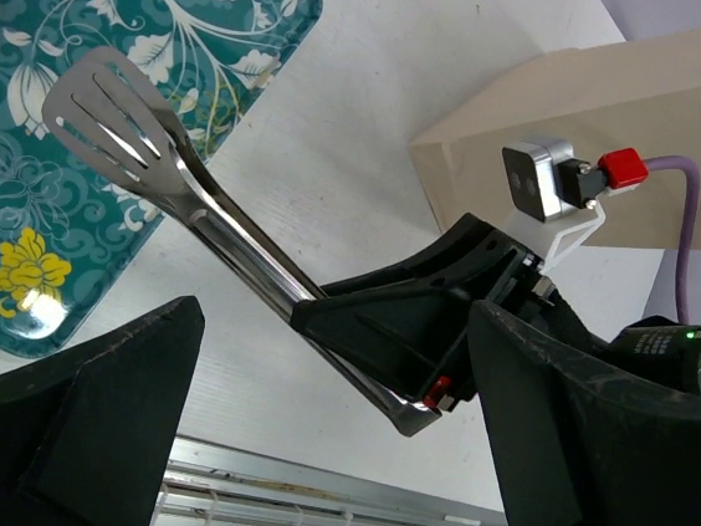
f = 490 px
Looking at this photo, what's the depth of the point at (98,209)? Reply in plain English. Its depth is about 359 mm.
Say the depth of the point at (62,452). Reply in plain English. 81 mm from the camera.
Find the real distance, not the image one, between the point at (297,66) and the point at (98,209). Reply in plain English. About 210 mm.
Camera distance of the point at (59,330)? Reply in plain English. Approximately 356 mm.
